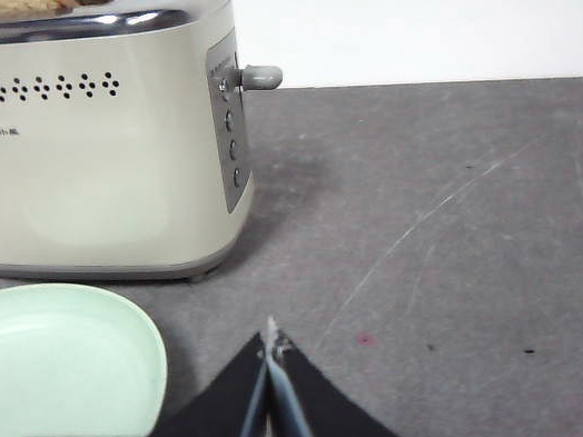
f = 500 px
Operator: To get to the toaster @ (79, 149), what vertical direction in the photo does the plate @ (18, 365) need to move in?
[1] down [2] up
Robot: 2
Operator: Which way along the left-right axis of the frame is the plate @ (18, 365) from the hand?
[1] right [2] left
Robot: 2
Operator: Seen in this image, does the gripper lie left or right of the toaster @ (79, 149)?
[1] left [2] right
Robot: 2
